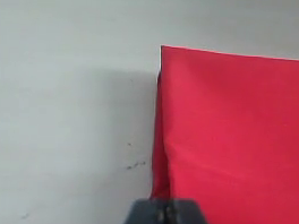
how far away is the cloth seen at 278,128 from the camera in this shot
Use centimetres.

Approx. 40.3cm.

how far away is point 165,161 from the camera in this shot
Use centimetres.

Approx. 35.9cm.

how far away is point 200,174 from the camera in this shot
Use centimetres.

Approx. 35.7cm.

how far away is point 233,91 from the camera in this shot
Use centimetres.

Approx. 42.3cm.

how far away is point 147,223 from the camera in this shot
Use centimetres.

Approx. 10.3cm.

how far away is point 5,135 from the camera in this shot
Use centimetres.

Approx. 40.3cm.

